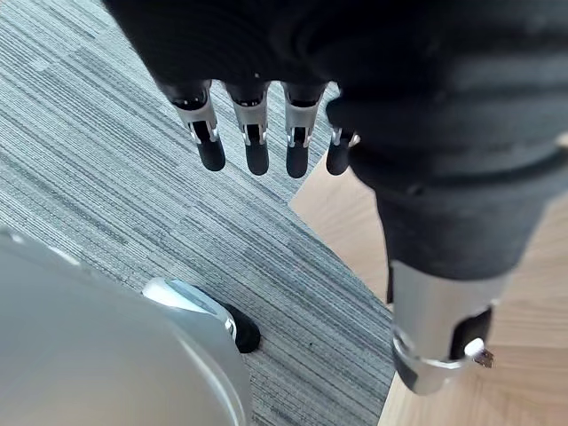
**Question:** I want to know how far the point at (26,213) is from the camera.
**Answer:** 512 mm

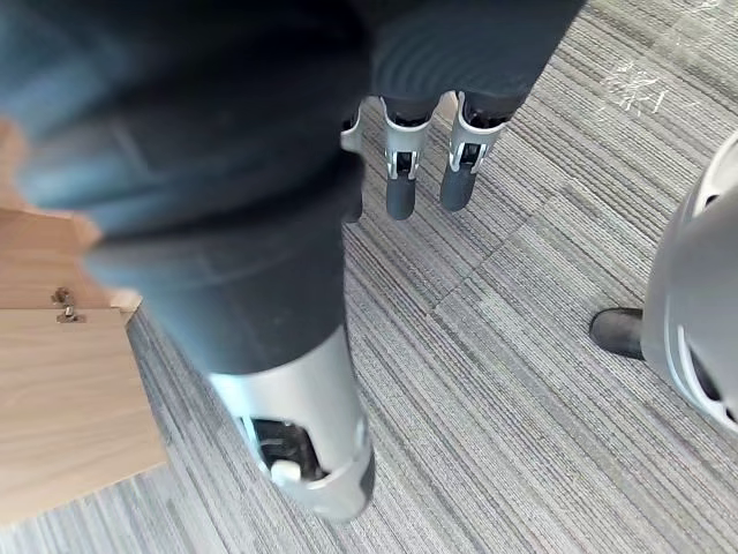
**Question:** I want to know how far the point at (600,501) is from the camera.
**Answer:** 492 mm

